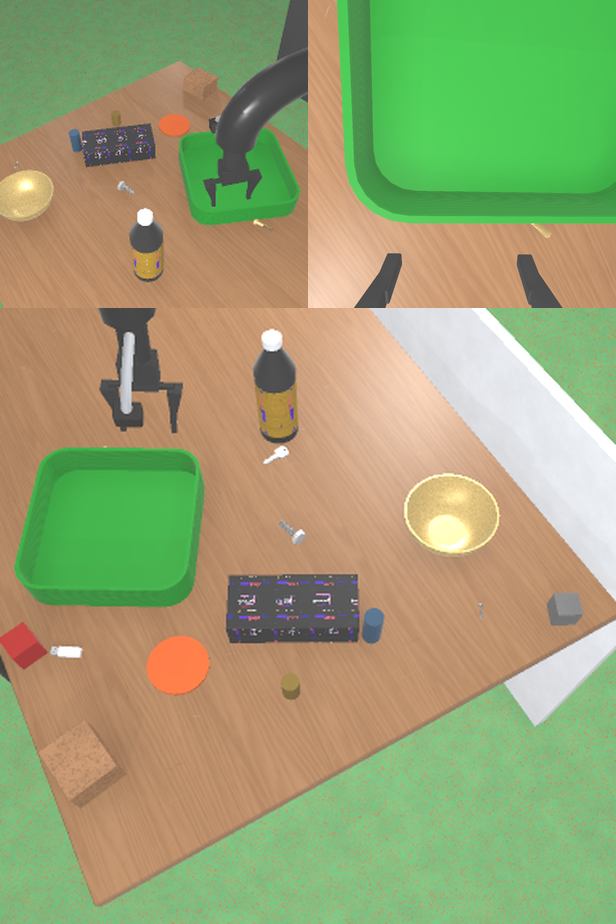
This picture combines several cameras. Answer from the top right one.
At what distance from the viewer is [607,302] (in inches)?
11.27

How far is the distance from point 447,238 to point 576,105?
182 mm

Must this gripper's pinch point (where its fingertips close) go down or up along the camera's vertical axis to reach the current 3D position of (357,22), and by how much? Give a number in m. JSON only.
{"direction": "up", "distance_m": 0.155}

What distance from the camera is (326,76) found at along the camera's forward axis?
20.5 centimetres

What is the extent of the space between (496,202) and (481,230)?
52 millimetres

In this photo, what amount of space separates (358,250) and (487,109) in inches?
7.41

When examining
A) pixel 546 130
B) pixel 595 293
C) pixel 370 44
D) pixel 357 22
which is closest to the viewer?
pixel 357 22

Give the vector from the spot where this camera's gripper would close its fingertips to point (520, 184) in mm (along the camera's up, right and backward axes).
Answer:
(35, 59, -90)

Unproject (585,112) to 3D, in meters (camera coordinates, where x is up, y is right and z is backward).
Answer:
(0.039, 0.118, -0.230)

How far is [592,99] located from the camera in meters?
0.228

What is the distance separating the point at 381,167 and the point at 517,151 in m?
0.128

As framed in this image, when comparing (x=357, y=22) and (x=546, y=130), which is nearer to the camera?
(x=357, y=22)

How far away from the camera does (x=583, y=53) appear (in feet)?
0.716

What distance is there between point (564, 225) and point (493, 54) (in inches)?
7.39

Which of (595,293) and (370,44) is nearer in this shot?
(370,44)

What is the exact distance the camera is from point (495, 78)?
0.215 metres

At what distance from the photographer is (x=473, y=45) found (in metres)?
0.208

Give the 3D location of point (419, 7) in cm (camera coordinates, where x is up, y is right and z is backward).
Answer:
(11.9, -3.5, -19.8)

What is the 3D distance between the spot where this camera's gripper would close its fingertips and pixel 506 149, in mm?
115

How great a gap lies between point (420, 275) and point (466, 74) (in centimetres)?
20.8

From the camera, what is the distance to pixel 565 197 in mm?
234

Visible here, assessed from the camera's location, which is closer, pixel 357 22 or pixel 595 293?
pixel 357 22

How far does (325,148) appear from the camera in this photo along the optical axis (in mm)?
217

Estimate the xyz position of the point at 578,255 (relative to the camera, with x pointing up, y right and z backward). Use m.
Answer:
(-0.112, 0.130, -0.268)

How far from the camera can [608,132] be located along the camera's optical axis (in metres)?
0.237

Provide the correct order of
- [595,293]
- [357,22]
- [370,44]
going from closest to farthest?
[357,22]
[370,44]
[595,293]

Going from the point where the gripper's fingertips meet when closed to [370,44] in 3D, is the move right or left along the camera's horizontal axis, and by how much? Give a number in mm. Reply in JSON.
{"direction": "left", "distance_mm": 74}
